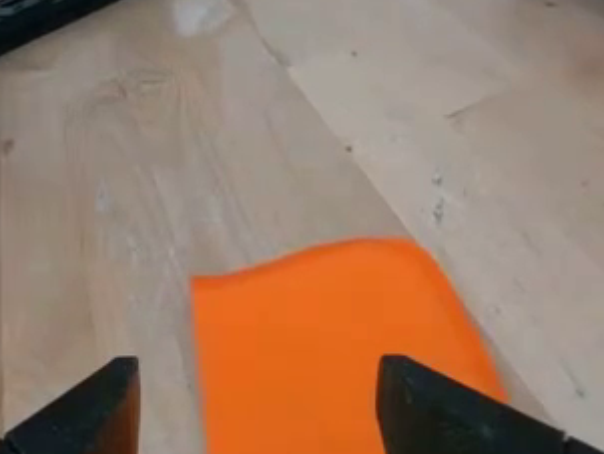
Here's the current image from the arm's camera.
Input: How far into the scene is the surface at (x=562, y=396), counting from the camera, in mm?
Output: 214 millimetres or so.
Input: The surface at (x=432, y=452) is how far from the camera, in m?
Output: 0.088 metres.
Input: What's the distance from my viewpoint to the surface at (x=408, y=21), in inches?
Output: I'd estimate 15.6 inches.
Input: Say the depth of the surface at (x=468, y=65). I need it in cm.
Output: 35.1 centimetres from the camera.
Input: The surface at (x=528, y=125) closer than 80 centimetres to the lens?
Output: Yes.
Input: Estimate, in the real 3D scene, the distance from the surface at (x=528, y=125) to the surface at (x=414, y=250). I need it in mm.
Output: roughly 86 millimetres
